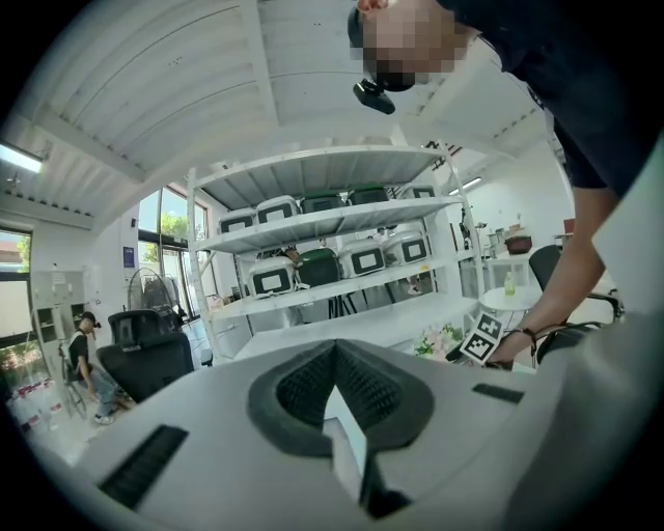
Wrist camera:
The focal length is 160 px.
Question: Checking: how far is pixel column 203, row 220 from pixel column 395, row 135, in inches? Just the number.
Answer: 271.3

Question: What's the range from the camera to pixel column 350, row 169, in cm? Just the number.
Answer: 112.0

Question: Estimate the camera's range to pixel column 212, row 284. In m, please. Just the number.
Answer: 5.156

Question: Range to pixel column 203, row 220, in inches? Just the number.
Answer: 199.5

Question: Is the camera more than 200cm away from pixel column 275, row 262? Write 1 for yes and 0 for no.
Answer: 0

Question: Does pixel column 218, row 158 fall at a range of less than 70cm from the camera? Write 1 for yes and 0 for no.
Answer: 0

